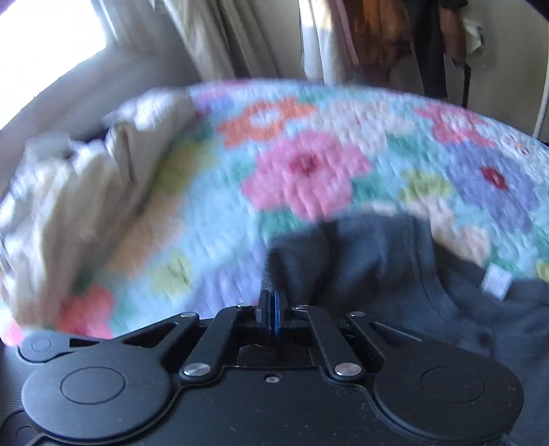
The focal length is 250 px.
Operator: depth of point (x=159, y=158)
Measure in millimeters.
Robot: 392
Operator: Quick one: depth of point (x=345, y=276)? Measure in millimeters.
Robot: 164
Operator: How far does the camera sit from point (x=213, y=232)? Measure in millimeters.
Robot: 284
